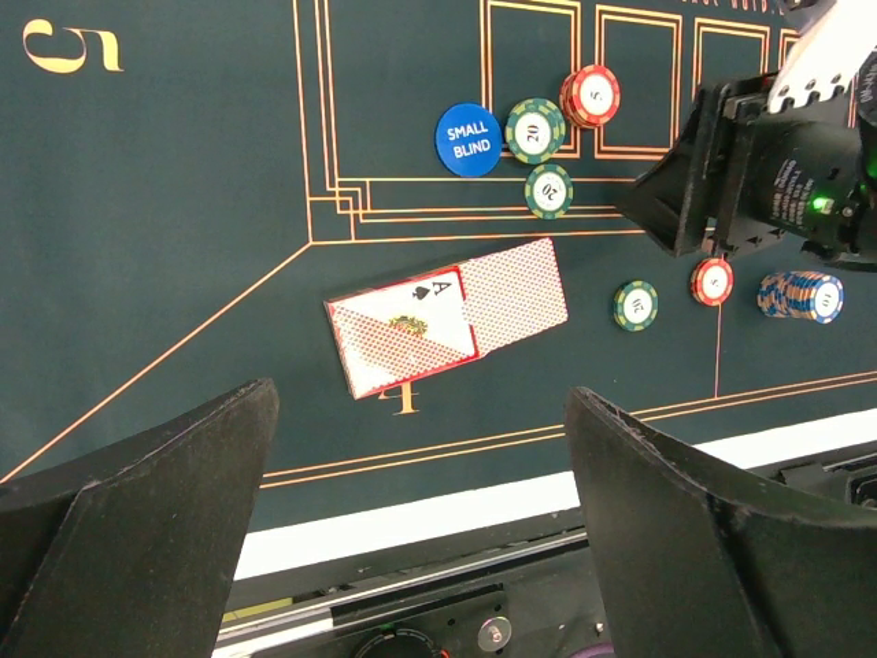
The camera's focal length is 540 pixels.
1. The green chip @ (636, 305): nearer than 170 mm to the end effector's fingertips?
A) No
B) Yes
A
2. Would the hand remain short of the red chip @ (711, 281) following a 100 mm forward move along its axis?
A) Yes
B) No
A
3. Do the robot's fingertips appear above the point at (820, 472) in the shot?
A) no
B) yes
B
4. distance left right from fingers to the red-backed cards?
Right 9 mm
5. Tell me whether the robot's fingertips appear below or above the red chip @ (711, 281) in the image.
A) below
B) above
A
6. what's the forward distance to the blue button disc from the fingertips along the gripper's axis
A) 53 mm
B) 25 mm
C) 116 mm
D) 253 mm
D
